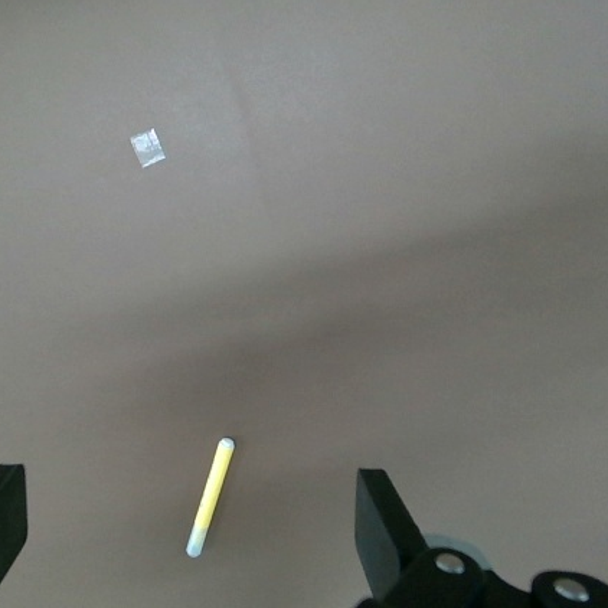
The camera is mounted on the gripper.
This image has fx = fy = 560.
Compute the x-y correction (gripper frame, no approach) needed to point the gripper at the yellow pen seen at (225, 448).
Move the gripper 0.3 inches to the right and 6.0 inches down.
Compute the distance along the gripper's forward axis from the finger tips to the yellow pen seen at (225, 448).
About 15.1 inches, forward only.
